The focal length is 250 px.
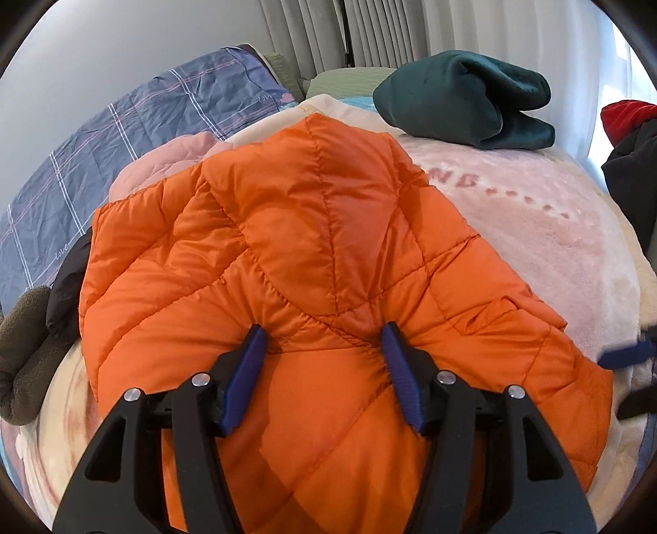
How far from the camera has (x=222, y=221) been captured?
0.13 metres

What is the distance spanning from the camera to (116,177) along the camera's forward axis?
61.9 cm

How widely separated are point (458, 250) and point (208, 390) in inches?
4.85

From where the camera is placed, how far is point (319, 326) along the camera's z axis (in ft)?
0.37

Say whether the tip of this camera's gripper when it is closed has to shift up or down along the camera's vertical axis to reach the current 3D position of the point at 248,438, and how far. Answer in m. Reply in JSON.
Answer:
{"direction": "down", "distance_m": 0.025}

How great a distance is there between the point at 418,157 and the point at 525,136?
0.650 feet

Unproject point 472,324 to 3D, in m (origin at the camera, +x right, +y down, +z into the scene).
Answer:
(0.065, 0.025, 0.096)

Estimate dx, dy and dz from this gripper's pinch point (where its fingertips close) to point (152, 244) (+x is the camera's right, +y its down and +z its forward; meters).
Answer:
(-0.113, -0.051, 0.009)

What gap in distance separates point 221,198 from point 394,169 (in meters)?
0.10

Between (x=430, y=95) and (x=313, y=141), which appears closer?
(x=313, y=141)

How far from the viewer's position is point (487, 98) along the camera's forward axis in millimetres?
215

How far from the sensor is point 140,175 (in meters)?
0.28

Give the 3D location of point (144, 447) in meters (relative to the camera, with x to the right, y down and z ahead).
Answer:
(-0.053, 0.053, 0.046)

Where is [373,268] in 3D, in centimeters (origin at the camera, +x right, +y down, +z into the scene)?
(2.2, 0.0, 11.4)

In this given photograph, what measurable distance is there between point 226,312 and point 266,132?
0.58 metres

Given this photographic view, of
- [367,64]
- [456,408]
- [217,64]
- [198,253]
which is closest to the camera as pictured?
[456,408]

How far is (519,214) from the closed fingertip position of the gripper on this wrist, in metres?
0.20

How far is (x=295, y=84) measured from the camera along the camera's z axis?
1039mm

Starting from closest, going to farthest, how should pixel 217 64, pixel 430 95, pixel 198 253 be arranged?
1. pixel 198 253
2. pixel 430 95
3. pixel 217 64

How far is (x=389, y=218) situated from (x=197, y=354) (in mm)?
110

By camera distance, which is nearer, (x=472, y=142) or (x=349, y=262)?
(x=349, y=262)

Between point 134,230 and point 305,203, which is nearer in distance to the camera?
point 305,203

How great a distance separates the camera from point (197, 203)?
0.13 meters

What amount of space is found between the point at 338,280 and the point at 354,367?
0.04 meters

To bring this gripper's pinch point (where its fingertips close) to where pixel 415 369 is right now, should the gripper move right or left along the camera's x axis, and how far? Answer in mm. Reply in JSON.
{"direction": "right", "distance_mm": 32}

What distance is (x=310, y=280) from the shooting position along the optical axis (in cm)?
11.1

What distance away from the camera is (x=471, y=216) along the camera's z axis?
18.6cm
